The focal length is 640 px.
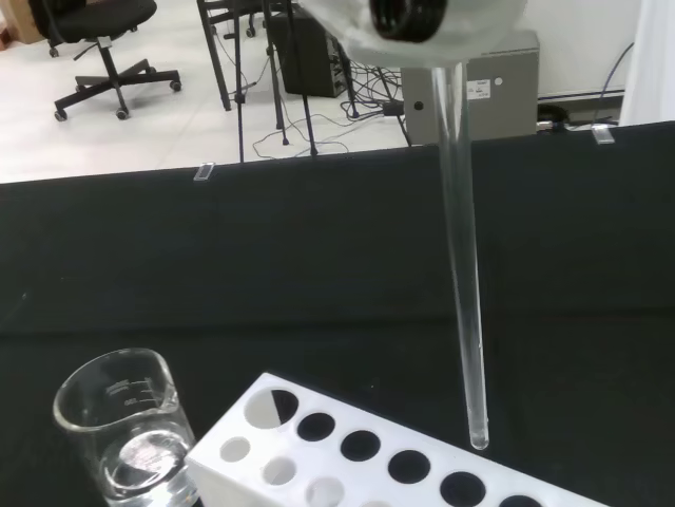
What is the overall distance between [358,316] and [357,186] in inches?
9.61

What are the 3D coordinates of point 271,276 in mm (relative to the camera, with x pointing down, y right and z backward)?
(21, -68, -635)

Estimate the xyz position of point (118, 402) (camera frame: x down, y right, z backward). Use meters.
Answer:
(0.099, -0.147, -0.431)

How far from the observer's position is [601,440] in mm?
426

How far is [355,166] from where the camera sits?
0.811 metres

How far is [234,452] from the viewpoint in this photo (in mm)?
353

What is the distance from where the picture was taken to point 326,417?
36.1cm

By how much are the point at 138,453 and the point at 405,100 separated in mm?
1982

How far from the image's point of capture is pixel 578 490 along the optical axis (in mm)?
399

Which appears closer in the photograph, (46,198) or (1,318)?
(1,318)

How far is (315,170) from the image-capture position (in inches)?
32.18

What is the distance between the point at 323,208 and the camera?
0.733m

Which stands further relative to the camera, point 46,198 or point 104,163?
point 104,163

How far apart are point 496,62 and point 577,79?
513 millimetres

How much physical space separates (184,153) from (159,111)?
59.5 centimetres

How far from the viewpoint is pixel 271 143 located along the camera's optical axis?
272.0cm

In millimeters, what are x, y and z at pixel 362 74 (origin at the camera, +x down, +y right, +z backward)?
(-868, 103, -3107)

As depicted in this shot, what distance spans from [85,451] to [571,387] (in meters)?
0.327

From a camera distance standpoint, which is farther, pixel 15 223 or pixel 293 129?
pixel 293 129

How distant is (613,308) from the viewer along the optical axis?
20.87 inches

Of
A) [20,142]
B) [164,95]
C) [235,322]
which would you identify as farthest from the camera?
[164,95]

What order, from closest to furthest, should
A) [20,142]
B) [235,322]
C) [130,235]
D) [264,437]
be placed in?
1. [264,437]
2. [235,322]
3. [130,235]
4. [20,142]

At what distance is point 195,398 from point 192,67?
11.570ft
